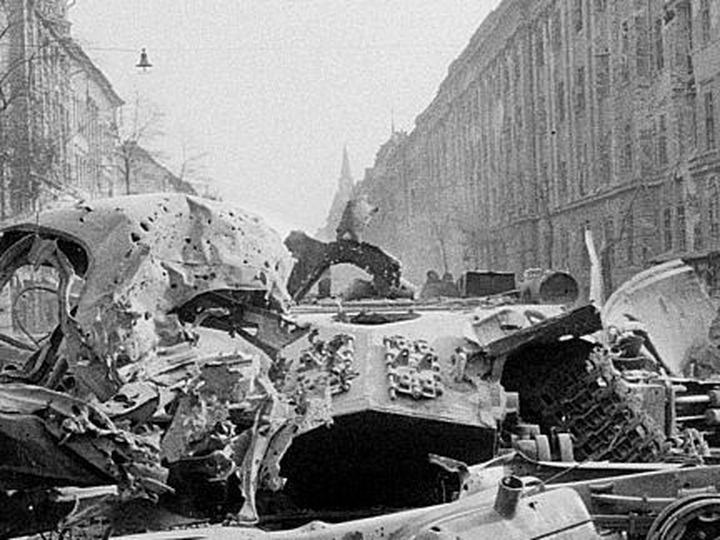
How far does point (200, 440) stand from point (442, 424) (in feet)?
6.69

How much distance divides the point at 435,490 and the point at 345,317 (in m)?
1.50

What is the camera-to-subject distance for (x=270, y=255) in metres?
6.92

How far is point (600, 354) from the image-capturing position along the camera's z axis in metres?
9.57

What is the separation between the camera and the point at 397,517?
6126mm

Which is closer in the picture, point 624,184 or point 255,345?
point 255,345

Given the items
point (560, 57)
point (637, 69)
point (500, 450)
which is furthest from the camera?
point (560, 57)

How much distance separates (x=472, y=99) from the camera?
75600 millimetres

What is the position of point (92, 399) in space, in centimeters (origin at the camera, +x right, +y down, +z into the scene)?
(-106, 52, 561)

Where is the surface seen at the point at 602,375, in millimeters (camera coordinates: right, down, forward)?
(1727, 757, 9527)

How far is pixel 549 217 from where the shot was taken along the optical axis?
55527 millimetres

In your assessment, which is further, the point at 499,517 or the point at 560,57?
the point at 560,57

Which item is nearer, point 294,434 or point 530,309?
point 294,434

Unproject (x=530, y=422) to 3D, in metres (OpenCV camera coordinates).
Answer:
(1.23, 1.10, 9.65)

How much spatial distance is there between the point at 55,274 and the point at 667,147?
36341 millimetres

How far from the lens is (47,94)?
45.5 m

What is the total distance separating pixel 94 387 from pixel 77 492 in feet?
2.12

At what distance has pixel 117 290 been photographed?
6.36m

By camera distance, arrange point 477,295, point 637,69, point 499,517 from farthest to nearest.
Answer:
point 637,69 > point 477,295 > point 499,517

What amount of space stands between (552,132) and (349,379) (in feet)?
159

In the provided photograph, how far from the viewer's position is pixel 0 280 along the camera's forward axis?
740 cm

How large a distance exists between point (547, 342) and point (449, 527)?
374cm

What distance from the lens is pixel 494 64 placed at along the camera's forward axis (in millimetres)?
68168
